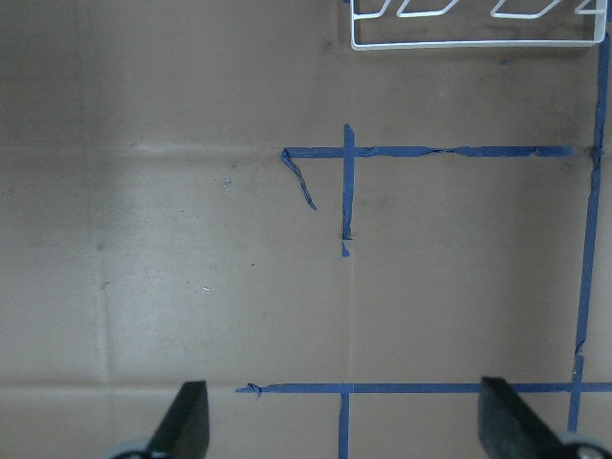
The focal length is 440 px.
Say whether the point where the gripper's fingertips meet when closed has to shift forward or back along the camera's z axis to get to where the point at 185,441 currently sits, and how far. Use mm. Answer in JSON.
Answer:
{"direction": "back", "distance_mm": 40}

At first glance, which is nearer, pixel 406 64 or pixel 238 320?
pixel 406 64

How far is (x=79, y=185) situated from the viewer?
0.431 meters

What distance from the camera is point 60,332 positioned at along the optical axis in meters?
0.452

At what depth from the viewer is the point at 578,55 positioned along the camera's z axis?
411mm

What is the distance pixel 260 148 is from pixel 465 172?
0.198 metres

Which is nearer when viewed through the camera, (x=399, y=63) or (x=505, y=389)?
(x=505, y=389)

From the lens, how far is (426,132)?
0.422 m

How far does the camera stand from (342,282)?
443 millimetres

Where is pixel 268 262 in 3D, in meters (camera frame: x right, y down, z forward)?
(-0.039, 0.033, 0.441)

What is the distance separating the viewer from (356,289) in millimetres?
444

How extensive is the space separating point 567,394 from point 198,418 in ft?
1.501

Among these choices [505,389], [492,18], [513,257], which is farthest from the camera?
[513,257]

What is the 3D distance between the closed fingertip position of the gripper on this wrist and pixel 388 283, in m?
0.291

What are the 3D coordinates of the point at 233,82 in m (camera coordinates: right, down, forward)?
(-0.069, -0.138, 0.417)

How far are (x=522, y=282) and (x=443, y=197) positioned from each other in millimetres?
118

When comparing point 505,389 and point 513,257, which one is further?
point 513,257

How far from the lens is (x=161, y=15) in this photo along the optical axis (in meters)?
0.408

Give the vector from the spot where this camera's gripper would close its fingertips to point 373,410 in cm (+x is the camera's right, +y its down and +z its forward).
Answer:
(5.6, 13.0, 30.1)

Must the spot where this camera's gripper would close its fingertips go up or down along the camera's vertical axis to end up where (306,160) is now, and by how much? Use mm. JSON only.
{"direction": "up", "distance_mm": 124}

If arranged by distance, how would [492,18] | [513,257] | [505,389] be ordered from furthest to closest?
[513,257], [492,18], [505,389]

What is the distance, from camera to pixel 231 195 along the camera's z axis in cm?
43.2

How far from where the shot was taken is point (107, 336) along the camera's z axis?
45.2 cm

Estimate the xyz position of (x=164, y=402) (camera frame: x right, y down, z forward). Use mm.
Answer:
(-149, 180, 462)

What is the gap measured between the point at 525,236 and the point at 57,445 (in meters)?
0.529

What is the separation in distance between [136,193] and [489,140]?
1.124 feet

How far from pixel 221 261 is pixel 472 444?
0.324m
